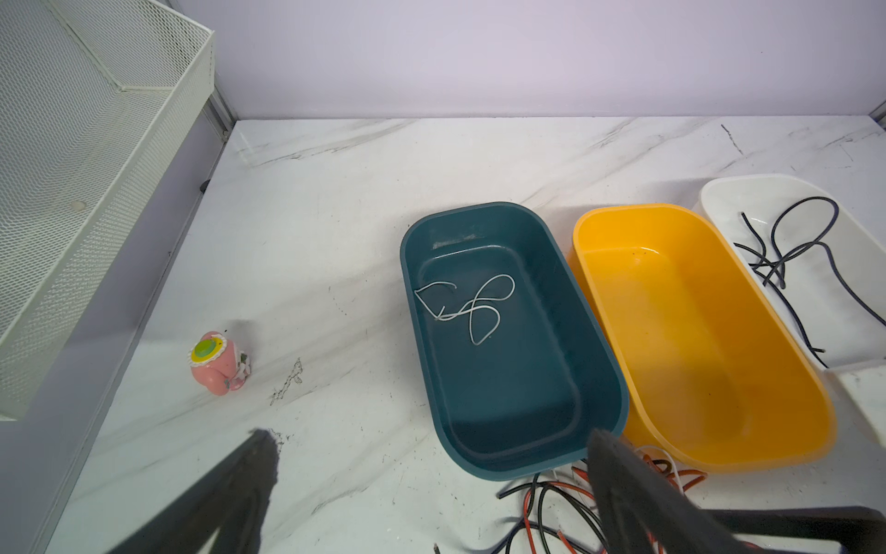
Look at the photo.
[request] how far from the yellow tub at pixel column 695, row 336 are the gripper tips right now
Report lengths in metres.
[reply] 0.383 metres
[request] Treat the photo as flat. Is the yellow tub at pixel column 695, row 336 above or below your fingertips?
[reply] above
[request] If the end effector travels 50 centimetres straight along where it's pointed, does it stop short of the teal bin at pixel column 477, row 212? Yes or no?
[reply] no
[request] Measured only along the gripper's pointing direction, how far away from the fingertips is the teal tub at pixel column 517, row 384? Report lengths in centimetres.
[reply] 17.4 centimetres
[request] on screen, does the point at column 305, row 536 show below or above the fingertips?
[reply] below
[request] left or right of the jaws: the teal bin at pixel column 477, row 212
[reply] right
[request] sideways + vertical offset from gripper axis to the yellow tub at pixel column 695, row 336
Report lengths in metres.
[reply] right by 0.292 metres, then down by 0.126 metres
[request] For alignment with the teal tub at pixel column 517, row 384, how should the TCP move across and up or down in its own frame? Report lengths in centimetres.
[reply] right by 8.7 centimetres, then down by 15.0 centimetres
